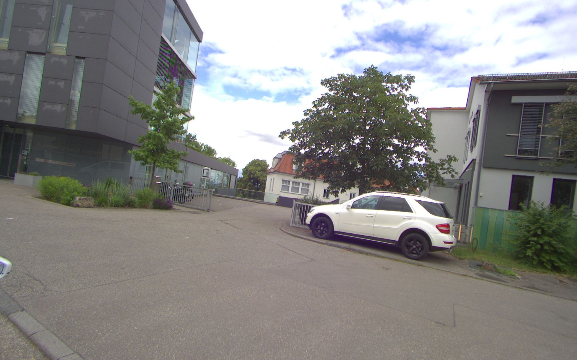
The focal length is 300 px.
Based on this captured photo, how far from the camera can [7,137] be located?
17.4 m

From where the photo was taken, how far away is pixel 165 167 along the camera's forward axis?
12.4 m

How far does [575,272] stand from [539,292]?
14.0ft

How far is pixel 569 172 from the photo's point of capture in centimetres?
1294

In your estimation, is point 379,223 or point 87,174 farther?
point 87,174

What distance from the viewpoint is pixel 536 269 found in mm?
9222

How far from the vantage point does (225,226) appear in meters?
10.3

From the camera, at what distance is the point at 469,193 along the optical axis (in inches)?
581

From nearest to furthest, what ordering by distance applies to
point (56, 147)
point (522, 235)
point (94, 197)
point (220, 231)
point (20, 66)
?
point (220, 231) < point (522, 235) < point (94, 197) < point (20, 66) < point (56, 147)

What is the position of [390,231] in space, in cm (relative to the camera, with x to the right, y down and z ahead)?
(297, 122, 874)

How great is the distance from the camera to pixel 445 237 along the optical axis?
26.6 ft

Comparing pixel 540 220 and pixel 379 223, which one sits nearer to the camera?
pixel 379 223

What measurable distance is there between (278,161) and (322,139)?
99.9 feet

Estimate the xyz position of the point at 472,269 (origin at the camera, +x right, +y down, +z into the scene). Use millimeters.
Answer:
(5034, 2168, 8171)

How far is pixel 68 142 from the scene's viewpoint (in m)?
16.7

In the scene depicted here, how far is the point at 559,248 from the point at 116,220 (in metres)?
13.1

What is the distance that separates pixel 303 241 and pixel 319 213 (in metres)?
1.19

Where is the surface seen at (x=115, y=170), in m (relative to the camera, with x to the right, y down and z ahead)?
(-9.84, -0.96, 16.71)

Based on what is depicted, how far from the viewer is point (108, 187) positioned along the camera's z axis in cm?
1241

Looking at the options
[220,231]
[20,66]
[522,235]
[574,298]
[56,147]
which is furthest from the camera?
[56,147]

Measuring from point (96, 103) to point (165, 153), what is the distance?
388 cm

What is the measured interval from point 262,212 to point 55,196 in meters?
11.5

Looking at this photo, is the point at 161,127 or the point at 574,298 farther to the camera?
the point at 161,127
